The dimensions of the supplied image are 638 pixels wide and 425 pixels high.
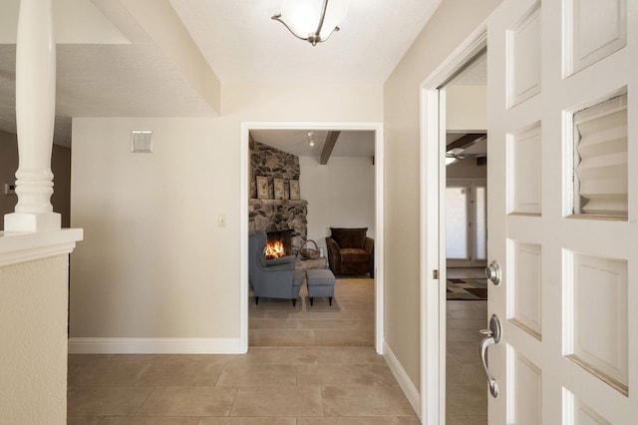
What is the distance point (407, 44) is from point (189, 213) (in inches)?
88.1

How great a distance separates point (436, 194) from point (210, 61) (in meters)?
1.94

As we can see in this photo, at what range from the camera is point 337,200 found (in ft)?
23.6

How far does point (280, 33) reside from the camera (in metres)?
2.01

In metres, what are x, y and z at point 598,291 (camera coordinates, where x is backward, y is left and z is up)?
(-0.66, -0.59, -0.17)

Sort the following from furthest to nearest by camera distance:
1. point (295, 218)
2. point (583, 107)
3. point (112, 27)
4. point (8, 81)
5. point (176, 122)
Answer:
point (295, 218)
point (176, 122)
point (8, 81)
point (112, 27)
point (583, 107)

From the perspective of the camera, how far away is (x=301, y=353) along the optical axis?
2.86m

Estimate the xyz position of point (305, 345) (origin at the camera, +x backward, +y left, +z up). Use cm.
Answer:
(-304, 13, -129)

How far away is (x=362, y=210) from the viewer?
7.24m

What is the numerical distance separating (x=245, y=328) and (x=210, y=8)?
8.10 feet

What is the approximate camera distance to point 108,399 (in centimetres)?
218

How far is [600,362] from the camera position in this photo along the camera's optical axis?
65cm

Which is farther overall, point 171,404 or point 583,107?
point 171,404

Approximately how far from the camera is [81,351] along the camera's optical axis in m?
2.82

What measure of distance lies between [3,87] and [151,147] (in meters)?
0.98

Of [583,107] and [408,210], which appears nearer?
[583,107]

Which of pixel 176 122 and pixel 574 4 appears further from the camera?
pixel 176 122

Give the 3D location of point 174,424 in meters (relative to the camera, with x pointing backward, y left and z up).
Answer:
(-1.93, 0.89, -1.31)

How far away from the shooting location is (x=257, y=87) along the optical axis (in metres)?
2.85

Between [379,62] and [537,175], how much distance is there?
1.91m

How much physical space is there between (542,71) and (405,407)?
6.91 feet

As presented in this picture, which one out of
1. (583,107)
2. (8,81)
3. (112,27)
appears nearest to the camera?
(583,107)

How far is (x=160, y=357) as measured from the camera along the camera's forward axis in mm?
2760
